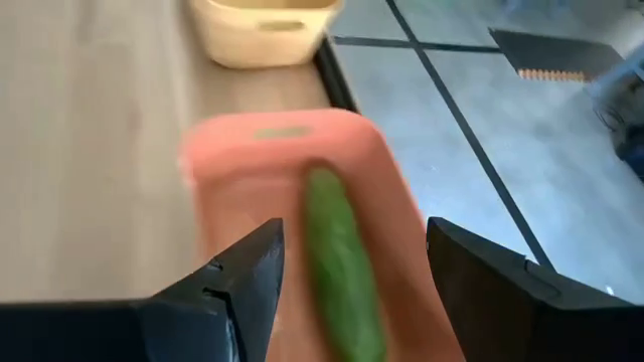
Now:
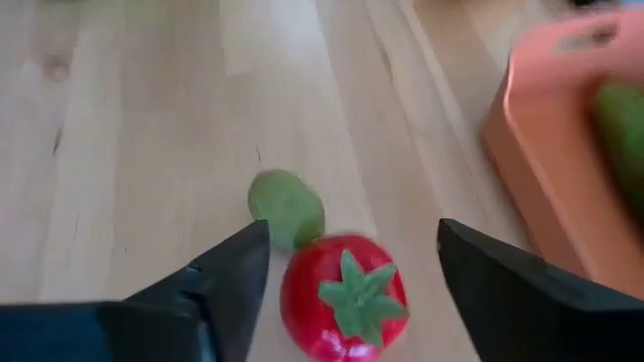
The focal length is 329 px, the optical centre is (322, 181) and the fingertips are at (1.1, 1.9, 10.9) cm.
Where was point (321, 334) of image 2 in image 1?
out of view
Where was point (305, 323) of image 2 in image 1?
out of view
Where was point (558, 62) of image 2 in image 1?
[260, 149]
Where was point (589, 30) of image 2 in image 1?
[278, 126]
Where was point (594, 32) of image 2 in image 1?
[285, 128]
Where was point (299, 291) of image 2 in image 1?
out of view
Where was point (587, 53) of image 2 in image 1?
[287, 143]
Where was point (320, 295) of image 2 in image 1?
out of view
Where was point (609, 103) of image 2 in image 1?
[310, 187]
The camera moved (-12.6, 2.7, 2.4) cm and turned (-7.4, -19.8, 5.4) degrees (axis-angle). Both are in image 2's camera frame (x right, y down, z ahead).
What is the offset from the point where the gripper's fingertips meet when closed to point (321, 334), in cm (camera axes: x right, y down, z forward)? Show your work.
Same point in image 1: out of view, so can't triangulate
Depth ≈ 15.5 cm
Right of the camera = (x - centre x) * depth / focal length = (321 - 322) * 15.5 / 329 = 0.0 cm
Down from the camera = (y - centre y) * depth / focal length = (334 - 181) * 15.5 / 329 = 7.2 cm
From the fingertips = (right, down, depth) - fingertips = (0.0, 7.2, 15.5) - (1.1, 1.9, 10.9) = (-1.1, 5.3, 4.6) cm
Between the fingers? no
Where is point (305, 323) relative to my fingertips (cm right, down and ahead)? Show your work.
Same point in image 1: out of view, so can't triangulate
Depth ≈ 15.9 cm
Right of the camera = (x - centre x) * depth / focal length = (305 - 322) * 15.9 / 329 = -0.8 cm
Down from the camera = (y - centre y) * depth / focal length = (323 - 181) * 15.9 / 329 = 6.9 cm
From the fingertips = (right, down, depth) - fingertips = (-0.8, 6.9, 15.9) - (1.1, 1.9, 10.9) = (-1.9, 5.0, 5.0) cm
Between the fingers? no
